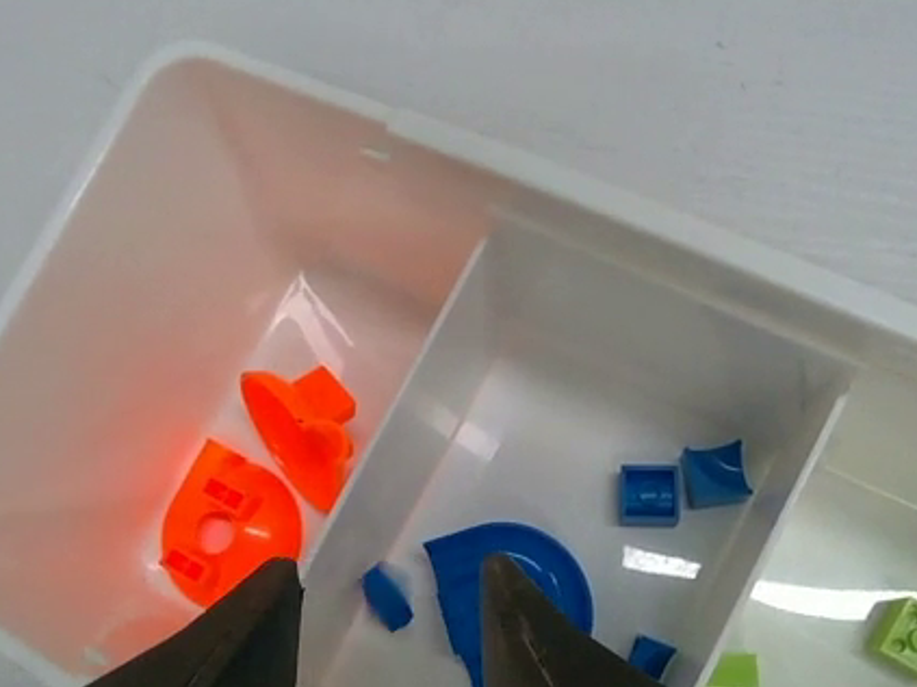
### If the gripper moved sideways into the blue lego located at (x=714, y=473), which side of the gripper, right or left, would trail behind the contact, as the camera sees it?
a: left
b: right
a

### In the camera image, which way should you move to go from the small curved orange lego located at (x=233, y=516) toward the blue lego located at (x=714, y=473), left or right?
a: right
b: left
a

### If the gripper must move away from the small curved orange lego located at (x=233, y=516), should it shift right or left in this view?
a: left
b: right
b

